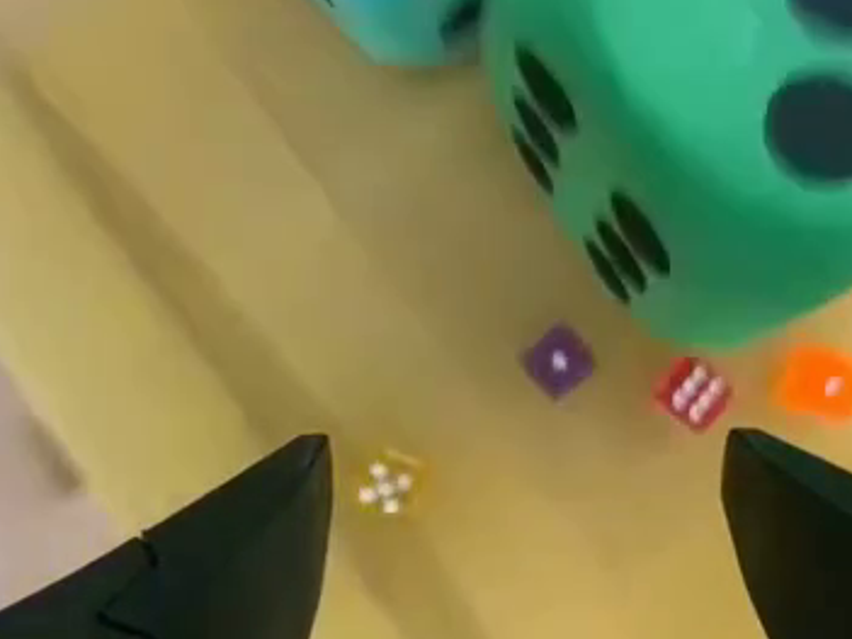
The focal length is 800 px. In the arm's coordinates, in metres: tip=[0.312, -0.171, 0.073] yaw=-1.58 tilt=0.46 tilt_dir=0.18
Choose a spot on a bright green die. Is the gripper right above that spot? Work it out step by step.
Bright green die: at (792, 78)
Going straight down, the gripper lands at: (548, 457)
Gap right in the picture ≈ 0.033 m
Gap up in the picture ≈ 0.055 m
Picture right, in the arm's axes = (cos(yaw), sin(yaw)) = (cos(-1.58), sin(-1.58)) = (-0.009, -1.000)
Picture up, in the arm's axes = (-sin(yaw), cos(yaw)) = (1.000, -0.009)
Move = gap right × picture right + gap up × picture up = 0.033 × (-0.009, -1.000) + 0.055 × (1.000, -0.009) = (0.055, -0.033) m
New position = tip + move = (0.312, -0.171) + (0.055, -0.033) = (0.367, -0.204) m
Length of the move = √(0.055² + (-0.033)²) = 0.064 m
Lined up (within 0.02 m)? 0.064 ≥ 0.02, so no
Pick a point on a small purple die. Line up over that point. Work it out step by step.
Small purple die: at (559, 360)
Going straight down, the gripper lands at: (548, 457)
Gap right in the picture ≈ 0.003 m
Gap up in the picture ≈ 0.023 m
Picture right, in the arm's axes = (cos(yaw), sin(yaw)) = (cos(-1.58), sin(-1.58)) = (-0.009, -1.000)
Picture up, in the arm's axes = (-sin(yaw), cos(yaw)) = (1.000, -0.009)
Move = gap right × picture right + gap up × picture up = 0.003 × (-0.009, -1.000) + 0.023 × (1.000, -0.009) = (0.023, -0.003) m
New position = tip + move = (0.312, -0.171) + (0.023, -0.003) = (0.335, -0.174) m
Length of the move = √(0.023² + (-0.003)²) = 0.023 m
Lined up before moving (within 0.02 m)? 0.023 ≥ 0.02, so no
